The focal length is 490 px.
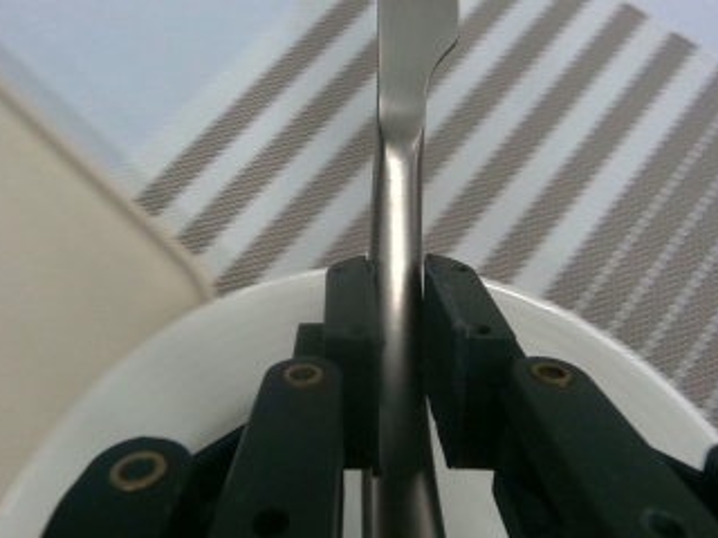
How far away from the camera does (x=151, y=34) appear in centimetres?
19.5

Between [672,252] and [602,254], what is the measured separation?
0.025 metres

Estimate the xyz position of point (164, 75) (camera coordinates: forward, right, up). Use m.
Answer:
(0.191, -0.077, 0.077)

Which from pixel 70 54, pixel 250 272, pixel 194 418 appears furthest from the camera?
pixel 70 54

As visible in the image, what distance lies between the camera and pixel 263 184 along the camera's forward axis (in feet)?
0.591

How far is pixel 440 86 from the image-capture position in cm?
19.1

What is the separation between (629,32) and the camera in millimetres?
198

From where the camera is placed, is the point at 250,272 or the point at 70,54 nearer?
the point at 250,272

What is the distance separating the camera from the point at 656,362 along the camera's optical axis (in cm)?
16.5

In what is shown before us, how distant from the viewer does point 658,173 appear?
0.182 metres

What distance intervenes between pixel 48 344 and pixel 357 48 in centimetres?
15.9

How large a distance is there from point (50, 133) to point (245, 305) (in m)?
0.114

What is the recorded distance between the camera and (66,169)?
0.586ft

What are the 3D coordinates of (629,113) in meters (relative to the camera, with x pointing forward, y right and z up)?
(0.188, 0.104, 0.060)

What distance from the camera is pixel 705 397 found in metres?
0.162

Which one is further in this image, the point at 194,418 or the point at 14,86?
the point at 14,86

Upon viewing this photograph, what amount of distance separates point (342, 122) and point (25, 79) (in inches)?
4.99
